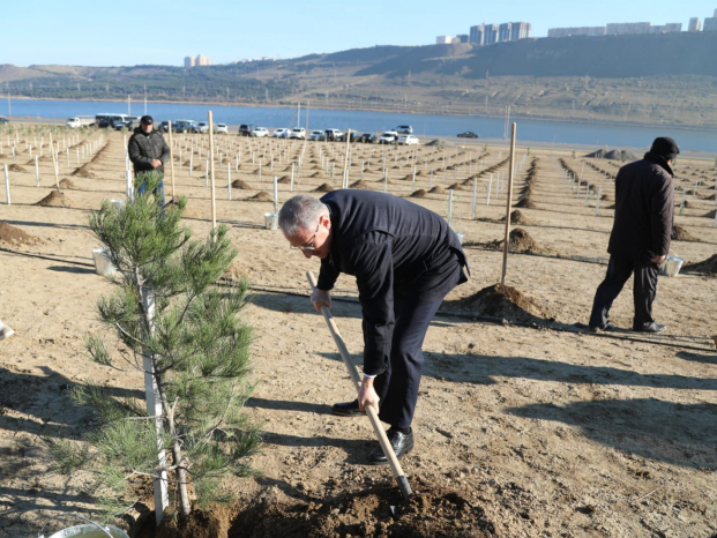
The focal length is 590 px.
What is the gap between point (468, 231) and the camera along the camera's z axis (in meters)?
9.79

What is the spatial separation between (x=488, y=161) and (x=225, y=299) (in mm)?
28140

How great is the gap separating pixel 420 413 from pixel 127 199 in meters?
2.19

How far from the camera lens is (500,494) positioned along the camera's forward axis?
273cm

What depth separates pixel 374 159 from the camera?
26.6 meters

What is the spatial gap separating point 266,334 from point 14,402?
1.88m

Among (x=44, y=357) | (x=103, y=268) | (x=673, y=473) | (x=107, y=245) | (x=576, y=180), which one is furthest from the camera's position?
(x=576, y=180)

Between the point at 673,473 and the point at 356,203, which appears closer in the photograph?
the point at 356,203

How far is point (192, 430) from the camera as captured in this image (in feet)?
8.05

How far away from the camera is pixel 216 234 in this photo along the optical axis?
7.67 ft

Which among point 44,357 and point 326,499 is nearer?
point 326,499

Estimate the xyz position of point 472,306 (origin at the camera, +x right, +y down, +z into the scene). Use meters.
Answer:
(1.08, 0.36, 5.59)

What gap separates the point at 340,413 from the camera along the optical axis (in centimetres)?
350

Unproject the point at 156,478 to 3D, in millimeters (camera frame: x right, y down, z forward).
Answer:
(-813, 843, 2345)

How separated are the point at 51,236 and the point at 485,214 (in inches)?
313

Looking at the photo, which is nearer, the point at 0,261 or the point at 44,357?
the point at 44,357

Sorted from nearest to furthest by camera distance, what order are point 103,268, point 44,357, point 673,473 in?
point 673,473, point 44,357, point 103,268

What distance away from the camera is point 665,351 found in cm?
474

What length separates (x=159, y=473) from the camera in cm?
236

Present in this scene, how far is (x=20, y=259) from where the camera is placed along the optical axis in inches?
256

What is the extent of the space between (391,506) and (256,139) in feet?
125

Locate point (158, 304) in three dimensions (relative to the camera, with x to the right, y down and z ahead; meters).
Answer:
(-0.82, 0.14, 2.38)

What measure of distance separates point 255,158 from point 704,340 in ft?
70.3
